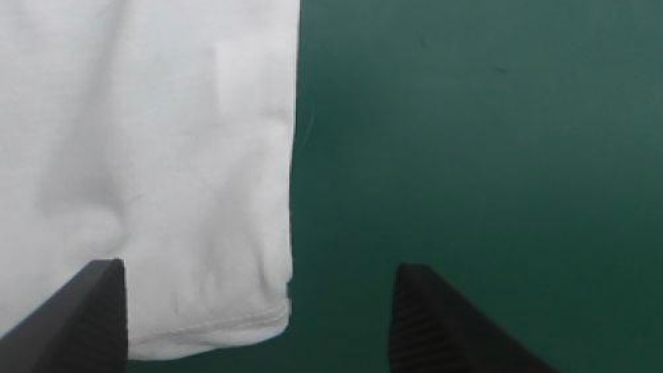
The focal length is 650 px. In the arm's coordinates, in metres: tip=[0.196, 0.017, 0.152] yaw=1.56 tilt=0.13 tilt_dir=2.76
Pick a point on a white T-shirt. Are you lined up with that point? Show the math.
White T-shirt: pixel (64, 25)
Going straight down, the gripper lands at: (244, 187)
Gap right in the picture ≈ -0.051 m
Gap up in the picture ≈ 0.046 m
Picture right, in the arm's axes = (cos(yaw), sin(yaw)) = (cos(1.56), sin(1.56)) = (0.011, 1.000)
Picture up, in the arm's axes = (-sin(yaw), cos(yaw)) = (-1.000, 0.011)
Move = gap right · picture right + gap up · picture up = -0.051 · (0.011, 1.000) + 0.046 · (-1.000, 0.011) = (-0.047, -0.050) m
Target = tip + move = (0.196, 0.017) + (-0.047, -0.050) = (0.149, -0.033) m
Distance to move = √((-0.047)² + (-0.050)²) = 0.069 m
Lined up (within 0.02 m)? 0.069 ≥ 0.02, so no
